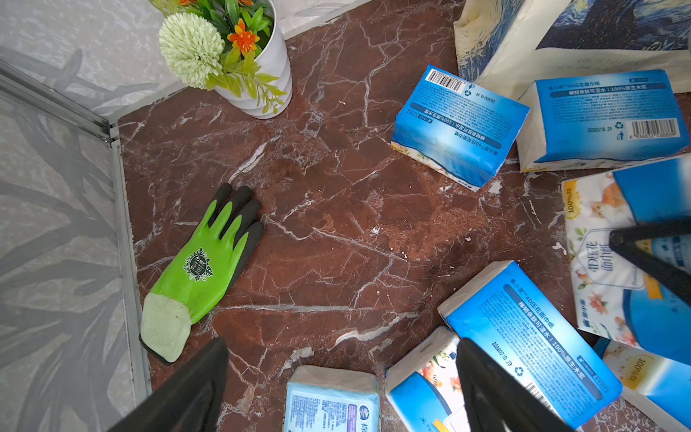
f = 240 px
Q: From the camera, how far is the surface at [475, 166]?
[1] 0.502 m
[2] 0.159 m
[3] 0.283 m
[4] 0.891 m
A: [3] 0.283 m
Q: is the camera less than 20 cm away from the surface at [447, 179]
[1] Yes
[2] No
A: [2] No
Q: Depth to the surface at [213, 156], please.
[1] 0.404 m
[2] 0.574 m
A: [1] 0.404 m
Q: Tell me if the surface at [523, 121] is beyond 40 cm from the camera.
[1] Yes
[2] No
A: [2] No
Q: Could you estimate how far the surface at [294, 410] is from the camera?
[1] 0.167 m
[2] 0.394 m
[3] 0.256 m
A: [3] 0.256 m
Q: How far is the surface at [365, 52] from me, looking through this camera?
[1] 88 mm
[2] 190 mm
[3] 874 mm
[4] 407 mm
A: [4] 407 mm
